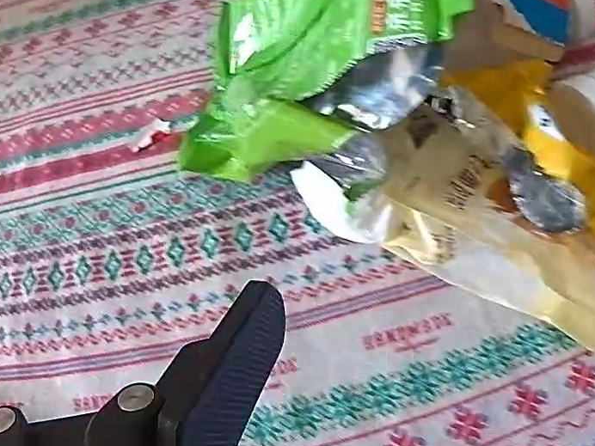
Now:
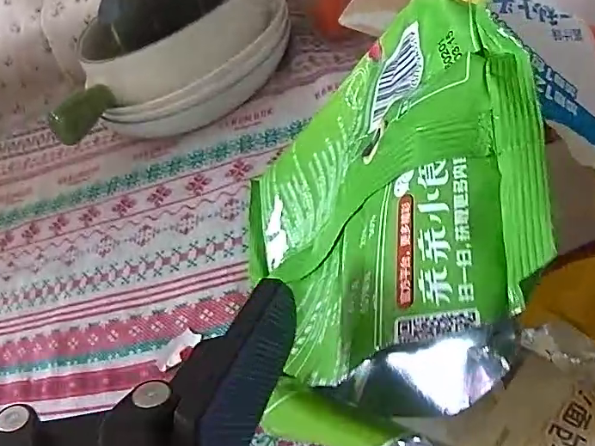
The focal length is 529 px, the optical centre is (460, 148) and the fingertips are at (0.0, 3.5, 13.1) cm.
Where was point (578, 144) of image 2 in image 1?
out of view
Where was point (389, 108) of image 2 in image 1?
out of view
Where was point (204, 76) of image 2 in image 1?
out of view
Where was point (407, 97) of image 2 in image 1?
out of view
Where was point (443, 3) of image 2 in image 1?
out of view
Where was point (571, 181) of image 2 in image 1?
[478, 2]
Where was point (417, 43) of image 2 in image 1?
out of view
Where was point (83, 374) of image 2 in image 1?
[58, 162]
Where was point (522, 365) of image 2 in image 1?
[434, 130]
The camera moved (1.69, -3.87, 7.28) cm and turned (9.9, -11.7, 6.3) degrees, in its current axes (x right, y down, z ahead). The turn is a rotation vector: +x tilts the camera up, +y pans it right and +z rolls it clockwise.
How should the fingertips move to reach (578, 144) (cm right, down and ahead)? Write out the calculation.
In image 1: out of view, so can't triangulate
Depth ≈ 18.0 cm
Right of the camera = (x - centre x) × depth / focal length = (578 - 460) × 18.0 / 529 = 4.0 cm
Down from the camera = (y - centre y) × depth / focal length = (144 - 148) × 18.0 / 529 = -0.1 cm
From the fingertips = (right, down, depth) - fingertips = (4.0, -0.1, 18.0) - (0.0, 3.5, 13.1) = (4.0, -3.6, 4.9) cm
If I closed now, would that point be between the fingertips? no
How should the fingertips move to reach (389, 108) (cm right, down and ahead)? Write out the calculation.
In image 1: out of view, so can't triangulate
Depth ≈ 15.0 cm
Right of the camera = (x - centre x) × depth / focal length = (389 - 460) × 15.0 / 529 = -2.0 cm
Down from the camera = (y - centre y) × depth / focal length = (108 - 148) × 15.0 / 529 = -1.1 cm
From the fingertips = (right, down, depth) - fingertips = (-2.0, -1.1, 15.0) - (0.0, 3.5, 13.1) = (-2.0, -4.6, 1.9) cm
If I closed now, would that point be between the fingertips? no
